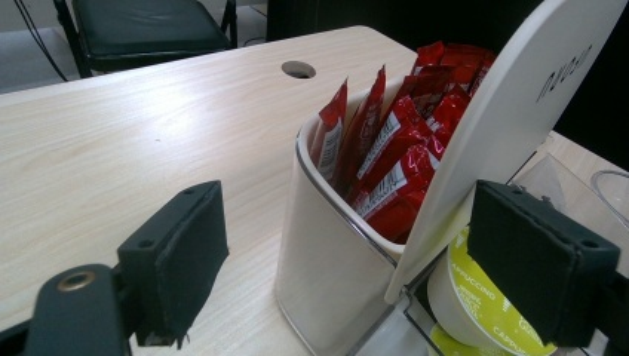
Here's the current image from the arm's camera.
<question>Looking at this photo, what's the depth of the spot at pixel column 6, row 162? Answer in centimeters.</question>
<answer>26.0cm.</answer>
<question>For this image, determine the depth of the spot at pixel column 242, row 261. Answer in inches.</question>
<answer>9.4in.</answer>
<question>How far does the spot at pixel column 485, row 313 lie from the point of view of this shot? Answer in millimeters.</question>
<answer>118mm.</answer>
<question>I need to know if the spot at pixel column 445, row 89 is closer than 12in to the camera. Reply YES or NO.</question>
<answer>YES.</answer>
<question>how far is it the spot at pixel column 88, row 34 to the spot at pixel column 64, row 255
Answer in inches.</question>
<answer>34.8in.</answer>
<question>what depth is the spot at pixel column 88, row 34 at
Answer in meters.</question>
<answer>0.852m.</answer>
